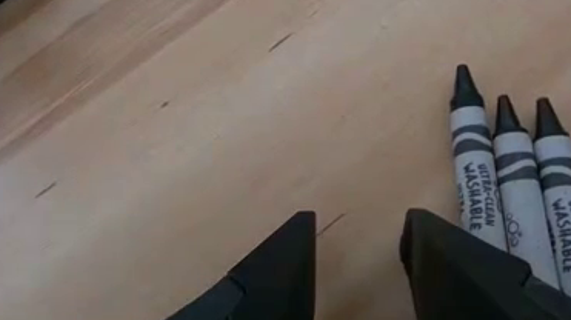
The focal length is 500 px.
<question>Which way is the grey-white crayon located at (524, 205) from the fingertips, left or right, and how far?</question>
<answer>3.1 centimetres right</answer>
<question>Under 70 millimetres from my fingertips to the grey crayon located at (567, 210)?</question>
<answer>yes</answer>
